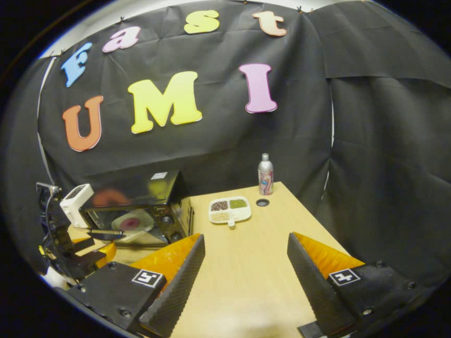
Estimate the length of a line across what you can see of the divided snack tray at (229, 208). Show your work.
Physical size ≈ 15.5 cm
Opposite edges: (209, 214), (250, 209)
Size in the image = √((250 - 209)² + (214 - 209)²) = 41 px
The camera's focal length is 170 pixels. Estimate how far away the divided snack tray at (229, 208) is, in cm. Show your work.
Depth = focal length × physical size / size in the image = 170 × 15.5 / 41 = 64.3 cm
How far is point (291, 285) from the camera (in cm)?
28.8
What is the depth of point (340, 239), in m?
0.83
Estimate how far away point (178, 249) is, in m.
0.11
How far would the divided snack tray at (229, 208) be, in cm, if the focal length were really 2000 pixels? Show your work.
Depth = focal length × physical size / size in the image = 2000 × 15.5 / 41 = 756.1 cm
